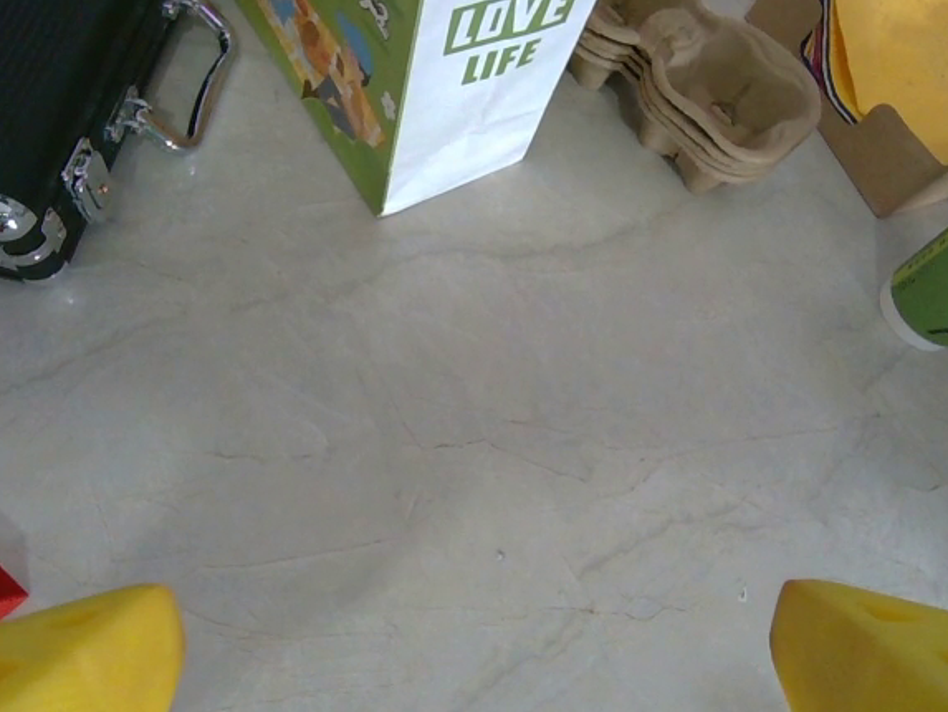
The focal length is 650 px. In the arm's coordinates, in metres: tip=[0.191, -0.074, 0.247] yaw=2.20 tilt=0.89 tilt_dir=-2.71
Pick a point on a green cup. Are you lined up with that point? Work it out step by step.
Green cup: pixel (945, 300)
Spot straight below the gripper: (355, 647)
Error right in the picture ~ 0.346 m
Error up in the picture ~ 0.196 m
Picture right, in the arm's axes = (cos(yaw), sin(yaw)) = (cos(2.20), sin(2.20)) = (-0.589, 0.808)
Picture up, in the arm's axes = (-sin(yaw), cos(yaw)) = (-0.808, -0.589)
Move = error right * picture right + error up * picture up = 0.346 * (-0.589, 0.808) + 0.196 * (-0.808, -0.589) = (-0.362, 0.164) m
Goal = tip + move = (0.191, -0.074) + (-0.362, 0.164) = (-0.171, 0.090) m
Distance to move = sqrt((-0.362)**2 + 0.164**2) = 0.397 m
Lined up (within 0.02 m)? 0.397 >= 0.02, so no
